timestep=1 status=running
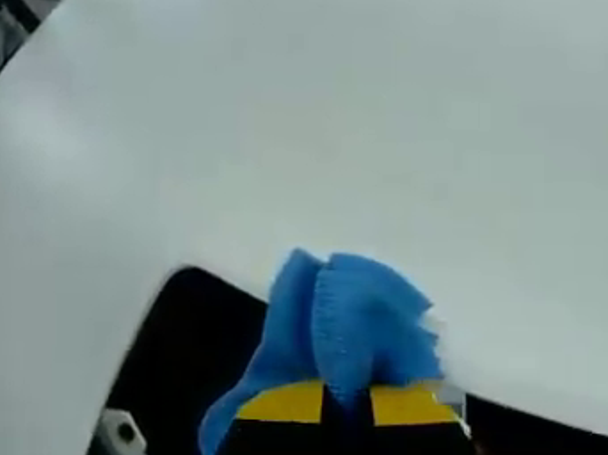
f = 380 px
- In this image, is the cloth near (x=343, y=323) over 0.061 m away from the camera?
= yes
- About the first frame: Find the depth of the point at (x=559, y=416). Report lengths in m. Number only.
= 0.106
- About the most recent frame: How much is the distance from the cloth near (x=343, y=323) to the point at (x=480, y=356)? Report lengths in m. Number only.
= 0.063
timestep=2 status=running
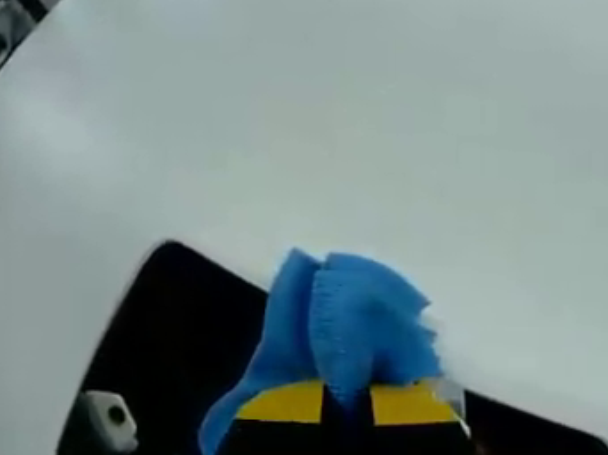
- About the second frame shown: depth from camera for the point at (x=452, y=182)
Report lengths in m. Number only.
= 0.156
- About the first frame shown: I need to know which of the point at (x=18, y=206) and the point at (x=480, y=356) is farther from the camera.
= point at (x=18, y=206)
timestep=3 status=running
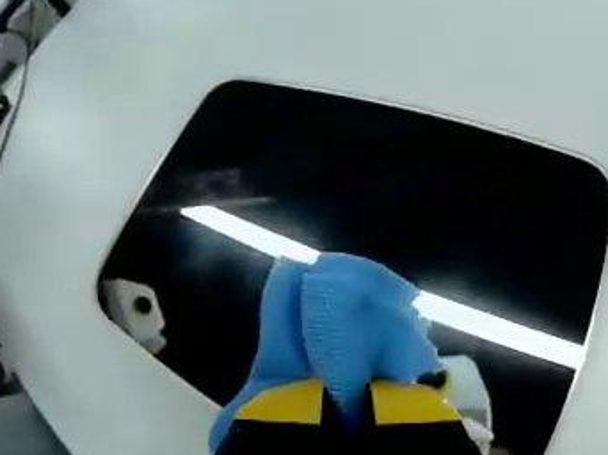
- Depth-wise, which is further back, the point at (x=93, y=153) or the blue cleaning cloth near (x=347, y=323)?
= point at (x=93, y=153)
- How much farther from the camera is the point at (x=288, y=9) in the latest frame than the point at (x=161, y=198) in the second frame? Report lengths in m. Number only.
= 0.053
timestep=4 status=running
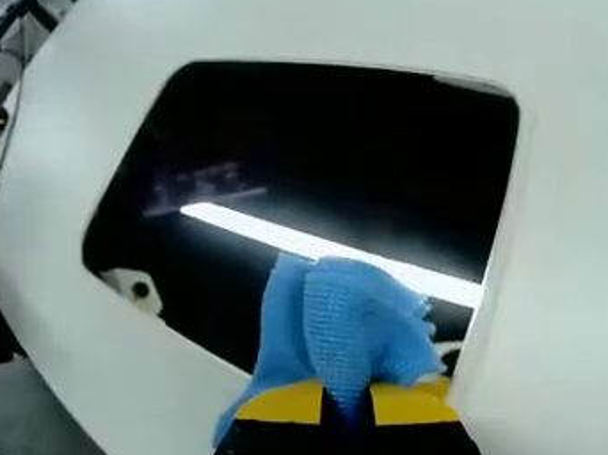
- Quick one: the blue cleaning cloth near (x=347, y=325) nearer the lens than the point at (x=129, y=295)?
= yes
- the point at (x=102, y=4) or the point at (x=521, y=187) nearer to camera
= point at (x=521, y=187)
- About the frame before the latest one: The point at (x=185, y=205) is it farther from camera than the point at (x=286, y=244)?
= yes
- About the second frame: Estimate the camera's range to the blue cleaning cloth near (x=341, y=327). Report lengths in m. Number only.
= 0.105
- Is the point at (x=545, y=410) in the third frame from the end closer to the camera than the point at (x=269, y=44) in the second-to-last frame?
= yes
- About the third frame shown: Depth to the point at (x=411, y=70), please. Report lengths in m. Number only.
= 0.188
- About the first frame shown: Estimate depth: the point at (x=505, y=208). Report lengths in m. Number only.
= 0.145
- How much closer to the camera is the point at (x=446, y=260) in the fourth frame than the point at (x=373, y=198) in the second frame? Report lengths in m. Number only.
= 0.028
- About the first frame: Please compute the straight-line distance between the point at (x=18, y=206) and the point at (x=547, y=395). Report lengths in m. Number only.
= 0.355
